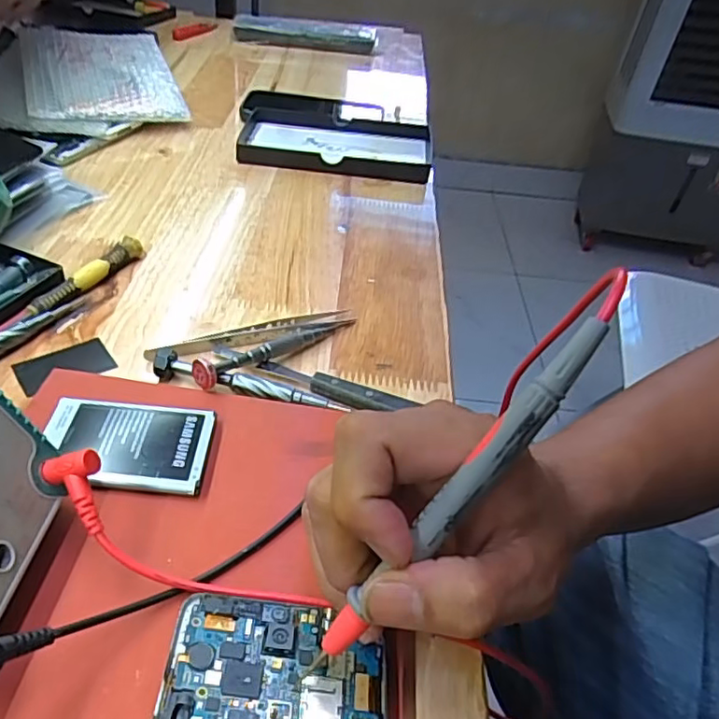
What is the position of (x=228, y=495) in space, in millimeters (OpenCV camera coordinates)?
(-60, 62, 264)

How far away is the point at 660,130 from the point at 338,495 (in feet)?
6.938

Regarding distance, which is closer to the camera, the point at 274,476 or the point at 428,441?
the point at 428,441

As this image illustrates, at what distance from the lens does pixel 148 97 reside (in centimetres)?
61.8

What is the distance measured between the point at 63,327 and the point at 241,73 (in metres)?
0.571

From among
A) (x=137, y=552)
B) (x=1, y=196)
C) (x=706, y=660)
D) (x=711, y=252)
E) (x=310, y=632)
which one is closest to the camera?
(x=310, y=632)

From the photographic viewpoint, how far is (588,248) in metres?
2.289

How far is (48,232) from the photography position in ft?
1.440

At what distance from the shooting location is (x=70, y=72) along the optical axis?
0.627m

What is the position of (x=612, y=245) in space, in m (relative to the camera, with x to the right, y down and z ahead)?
(0.855, -0.378, 2.281)

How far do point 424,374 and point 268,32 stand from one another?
0.748 meters

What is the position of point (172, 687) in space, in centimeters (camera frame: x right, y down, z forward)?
(-6.4, 11.3, 19.1)

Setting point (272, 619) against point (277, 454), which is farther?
point (277, 454)

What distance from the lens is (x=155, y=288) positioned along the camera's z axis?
40.1 cm

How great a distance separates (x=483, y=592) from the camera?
0.171 metres

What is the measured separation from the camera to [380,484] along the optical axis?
0.173 metres

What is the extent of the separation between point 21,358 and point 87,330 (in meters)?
0.042

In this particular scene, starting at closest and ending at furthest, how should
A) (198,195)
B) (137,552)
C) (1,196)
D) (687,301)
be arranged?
(137,552) < (1,196) < (198,195) < (687,301)

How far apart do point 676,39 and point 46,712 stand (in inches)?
86.35

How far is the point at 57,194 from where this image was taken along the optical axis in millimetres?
456

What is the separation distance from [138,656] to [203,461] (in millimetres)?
92

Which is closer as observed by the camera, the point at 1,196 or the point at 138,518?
the point at 138,518

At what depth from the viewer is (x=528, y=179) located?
8.285 feet
